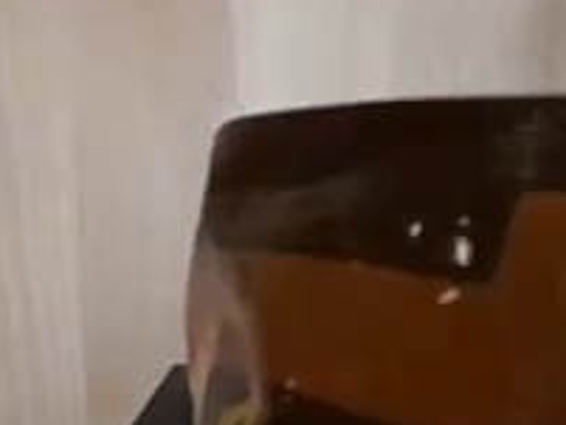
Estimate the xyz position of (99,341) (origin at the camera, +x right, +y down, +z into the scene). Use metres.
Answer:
(-0.052, 0.036, 0.250)

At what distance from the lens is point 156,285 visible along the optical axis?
0.833 feet

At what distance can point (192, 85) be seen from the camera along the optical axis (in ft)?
0.869

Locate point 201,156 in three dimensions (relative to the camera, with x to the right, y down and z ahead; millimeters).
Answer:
(-24, -16, 262)

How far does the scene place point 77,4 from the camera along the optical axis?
0.265m

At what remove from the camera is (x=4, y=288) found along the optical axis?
0.249 meters

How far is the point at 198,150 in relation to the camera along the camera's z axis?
26.2cm

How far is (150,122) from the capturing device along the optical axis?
26.2 centimetres

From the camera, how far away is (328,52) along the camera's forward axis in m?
0.271

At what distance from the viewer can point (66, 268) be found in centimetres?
25.2

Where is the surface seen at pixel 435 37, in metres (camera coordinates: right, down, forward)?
(0.043, -0.051, 0.275)

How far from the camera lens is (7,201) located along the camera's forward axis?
0.253 m
